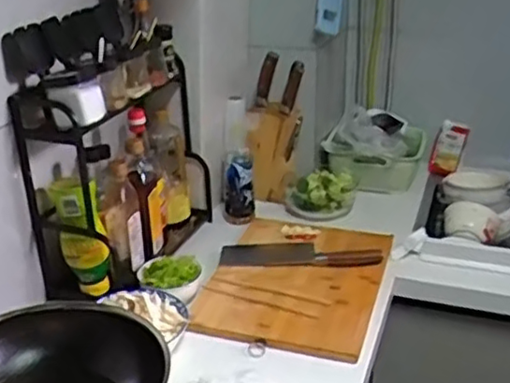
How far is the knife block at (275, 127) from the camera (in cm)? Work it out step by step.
Edge pixels: (278, 54), (254, 195)
True span ≈ 30.9 cm
Apparent span = √((278 - 254)² + (195 - 54)²) = 143 px
Focal length ≈ 660 px
Depth = focal length × true span / apparent span = 660 × 30.9 / 143 = 142.6 cm
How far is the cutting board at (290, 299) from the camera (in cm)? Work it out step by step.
Edge pixels: (201, 288), (369, 321)
True span ≈ 31.9 cm
Apparent span = √((369 - 201)² + (321 - 288)²) = 171 px
Depth = focal length × true span / apparent span = 660 × 31.9 / 171 = 123.1 cm
